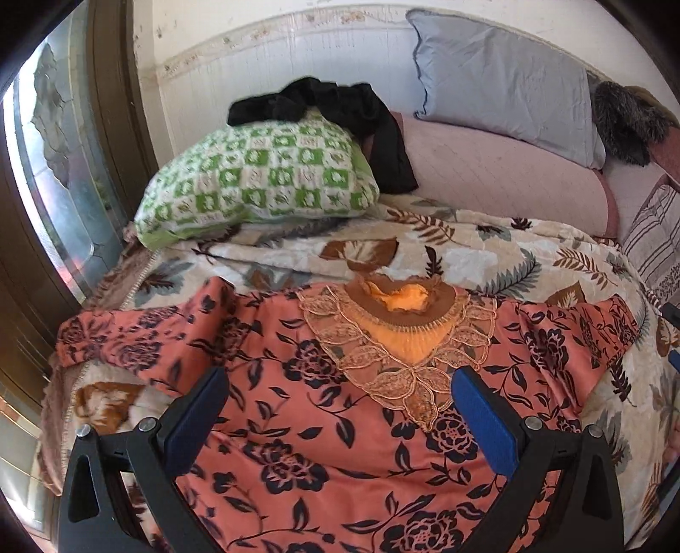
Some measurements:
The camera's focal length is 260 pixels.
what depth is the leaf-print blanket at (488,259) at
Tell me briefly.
Close to 40.4 cm.
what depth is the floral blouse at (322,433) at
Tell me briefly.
Close to 22.6 cm.
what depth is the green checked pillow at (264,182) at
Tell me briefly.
Close to 40.9 cm.
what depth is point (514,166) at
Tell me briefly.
Close to 45.4 cm.
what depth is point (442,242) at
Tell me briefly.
Close to 46.5 cm.
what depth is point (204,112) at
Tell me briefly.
Close to 71.0 cm.
